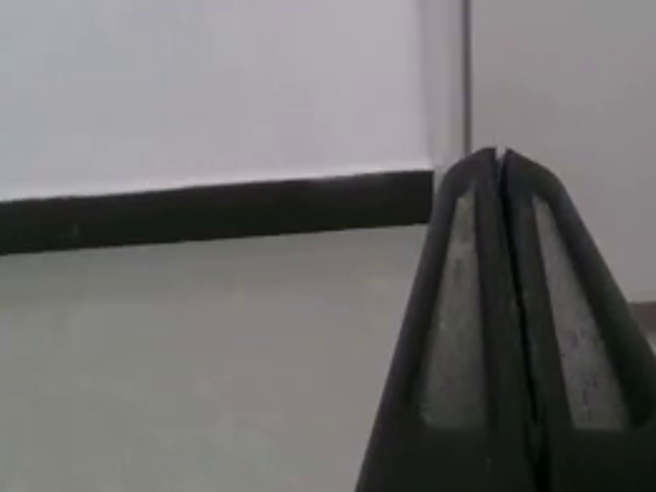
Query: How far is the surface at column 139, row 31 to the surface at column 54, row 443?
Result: 32.6 cm.
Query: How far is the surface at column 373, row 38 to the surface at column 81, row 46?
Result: 22.8 cm.
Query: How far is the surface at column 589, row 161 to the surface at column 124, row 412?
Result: 41.8 cm.
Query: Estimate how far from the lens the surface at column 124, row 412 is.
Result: 67.5 cm.
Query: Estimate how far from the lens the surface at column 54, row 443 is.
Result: 66.6 cm.
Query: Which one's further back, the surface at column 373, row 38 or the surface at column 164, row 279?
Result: The surface at column 164, row 279.
